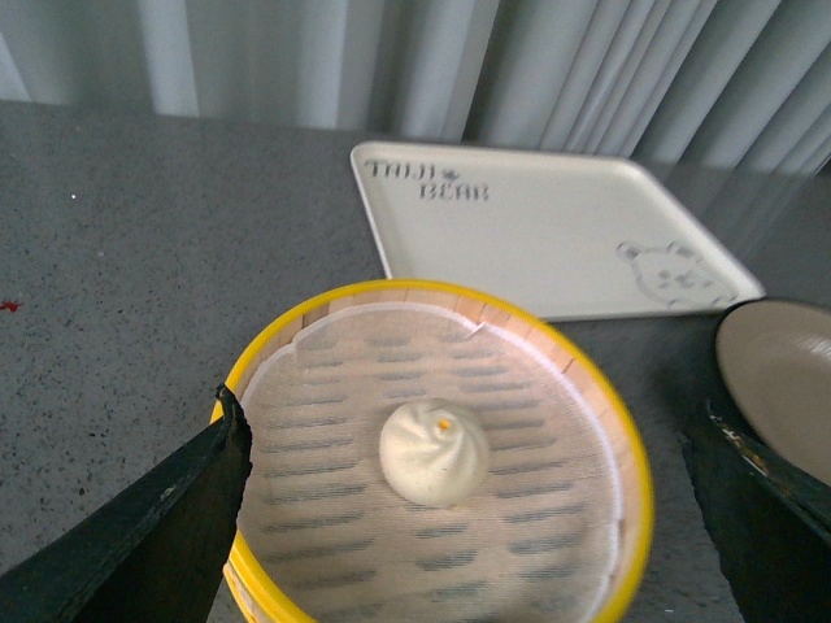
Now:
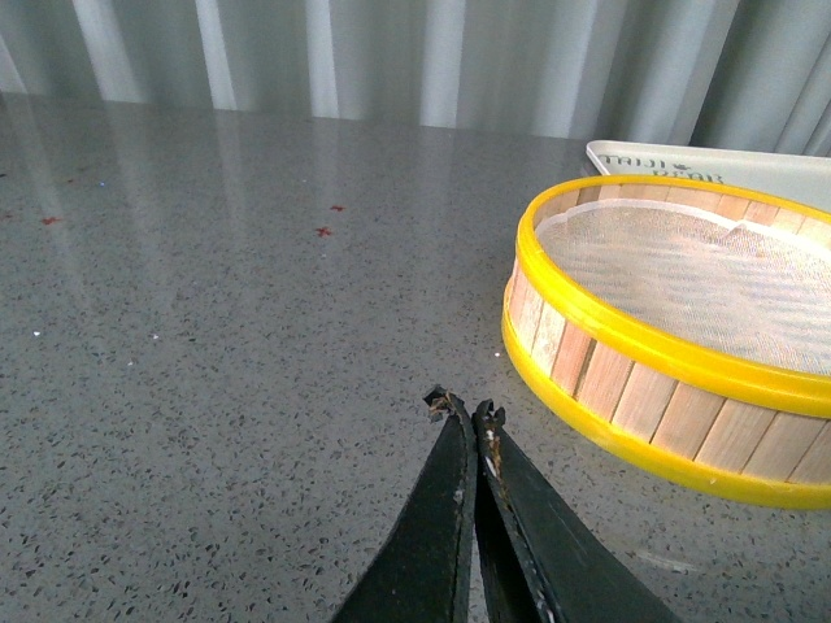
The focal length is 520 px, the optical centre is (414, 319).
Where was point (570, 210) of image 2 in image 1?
[298, 336]
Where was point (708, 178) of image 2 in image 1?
[474, 191]
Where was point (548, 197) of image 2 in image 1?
[259, 348]
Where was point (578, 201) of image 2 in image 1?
[304, 325]
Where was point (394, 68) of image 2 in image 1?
[104, 35]
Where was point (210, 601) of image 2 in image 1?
out of view
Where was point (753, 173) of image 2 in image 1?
[519, 176]
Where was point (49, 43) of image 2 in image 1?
out of view
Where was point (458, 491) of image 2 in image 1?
on the gripper
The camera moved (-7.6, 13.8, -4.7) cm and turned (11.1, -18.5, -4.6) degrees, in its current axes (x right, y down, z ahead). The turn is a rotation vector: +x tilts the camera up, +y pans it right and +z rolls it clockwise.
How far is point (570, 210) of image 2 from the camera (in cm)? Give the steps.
Match in image 1: (298, 336)
Lens distortion: small
Without the rotation = (298, 336) rotated by (-11.1, 18.5, 4.6) degrees = (462, 436)
Parallax in y = 436 - 210 = 226 px
Pixels from centre = 436 - 319 = 117 px
Depth = (focal length × move down - pixels from centre × move ahead) / parallax = (520 × 13.8 - 117 × (-4.7)) / 226 = (7176 - (-549.9)) / 226 = 7725.9 / 226 = 34.2 cm
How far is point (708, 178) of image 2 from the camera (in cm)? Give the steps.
Match in image 1: (474, 191)
Lens distortion: small
Without the rotation = (474, 191) rotated by (-11.1, 18.5, 4.6) degrees = (660, 300)
Parallax in y = 300 - 178 = 122 px
Pixels from centre = 300 - 319 = -19 px
Depth = (focal length × move down - pixels from centre × move ahead) / parallax = (520 × 13.8 - (-19) × (-4.7)) / 122 = (7176 - 89.3) / 122 = 7086.7 / 122 = 58.1 cm
